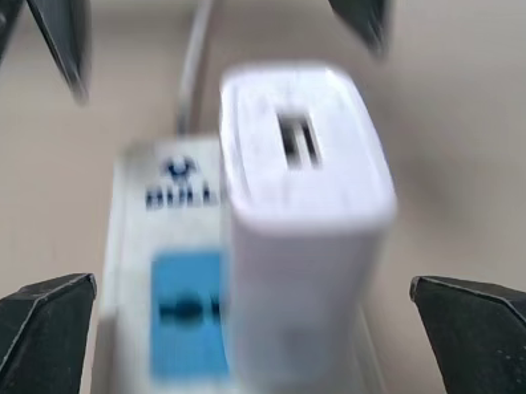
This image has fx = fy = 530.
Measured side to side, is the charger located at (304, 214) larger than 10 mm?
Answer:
Yes
